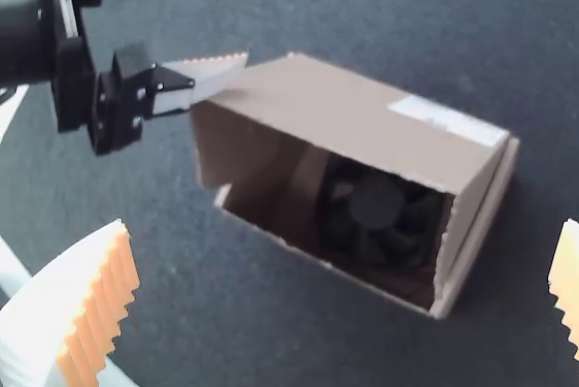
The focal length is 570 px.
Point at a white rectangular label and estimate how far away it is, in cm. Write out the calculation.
Pixel: (447, 119)
Edge pixels: (399, 101), (500, 140)
Size in the image = sqrt((500 - 399)**2 + (140 - 101)**2) = 108 px
True size ~ 7.1 cm
Depth = focal length * true size / size in the image = 570 * 7.1 / 108 = 37.5 cm
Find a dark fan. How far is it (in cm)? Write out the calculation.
Pixel: (378, 217)
Edge pixels: (320, 199), (434, 237)
Size in the image = sqrt((434 - 320)**2 + (237 - 199)**2) = 120 px
True size ~ 9.3 cm
Depth = focal length * true size / size in the image = 570 * 9.3 / 120 = 44.2 cm
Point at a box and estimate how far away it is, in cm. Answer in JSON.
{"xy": [299, 114], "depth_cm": 31.4}
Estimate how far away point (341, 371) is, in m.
0.427
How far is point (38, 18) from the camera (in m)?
0.262
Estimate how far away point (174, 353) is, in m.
0.469
